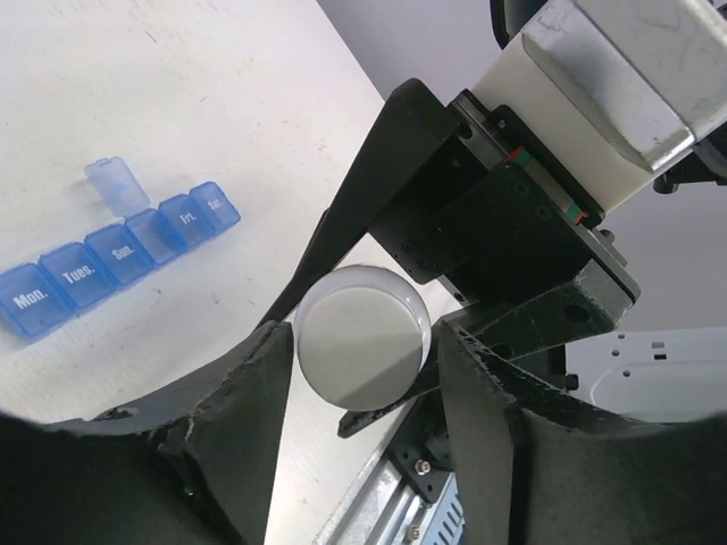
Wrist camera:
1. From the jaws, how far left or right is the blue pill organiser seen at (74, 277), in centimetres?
left: 17.4
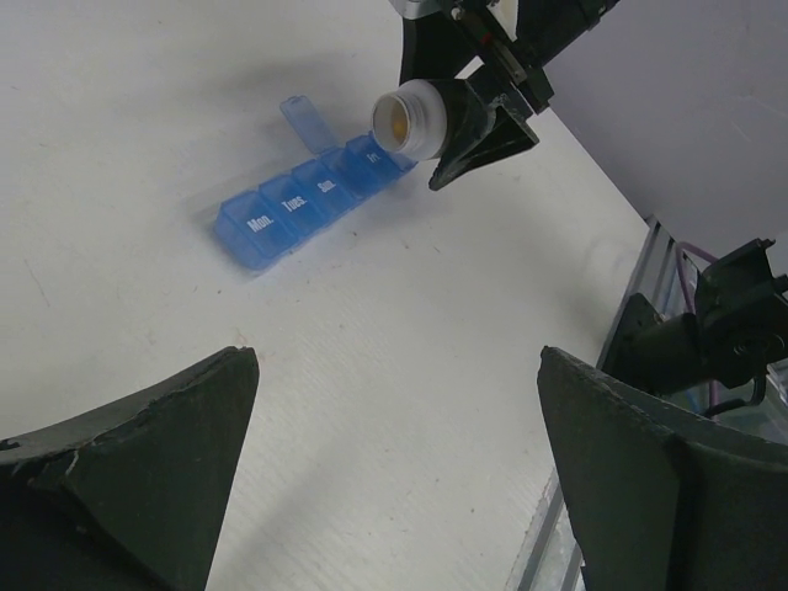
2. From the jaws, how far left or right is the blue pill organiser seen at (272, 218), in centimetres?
left: 6.8
